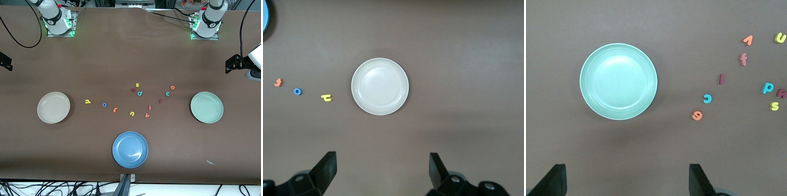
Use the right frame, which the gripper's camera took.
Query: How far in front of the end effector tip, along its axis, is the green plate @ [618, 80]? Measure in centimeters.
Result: 39.0cm
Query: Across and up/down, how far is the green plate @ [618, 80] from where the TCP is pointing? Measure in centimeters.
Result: Left by 5.1cm / up by 5.2cm
